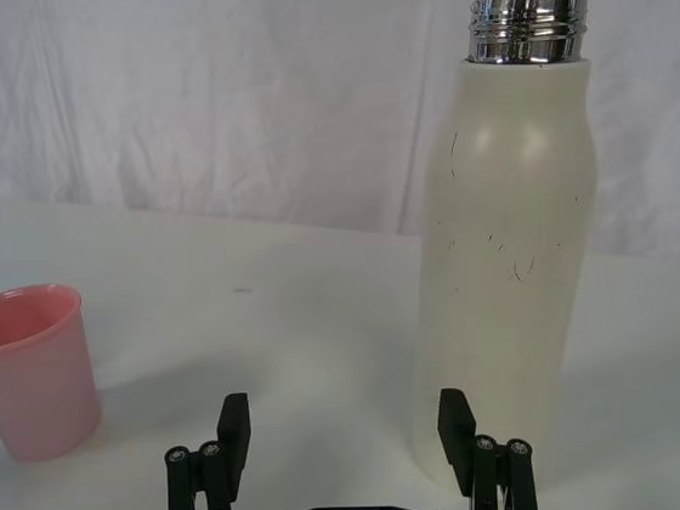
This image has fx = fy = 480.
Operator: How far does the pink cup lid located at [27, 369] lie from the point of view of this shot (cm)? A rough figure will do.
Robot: 24 centimetres
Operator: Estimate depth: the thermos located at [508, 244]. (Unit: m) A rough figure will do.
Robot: 0.18 metres
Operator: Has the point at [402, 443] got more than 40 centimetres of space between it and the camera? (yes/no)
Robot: No
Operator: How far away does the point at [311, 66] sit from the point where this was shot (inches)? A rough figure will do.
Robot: 22 inches
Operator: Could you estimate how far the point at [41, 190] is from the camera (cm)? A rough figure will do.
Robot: 77 centimetres
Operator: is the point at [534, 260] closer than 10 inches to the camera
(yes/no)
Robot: Yes
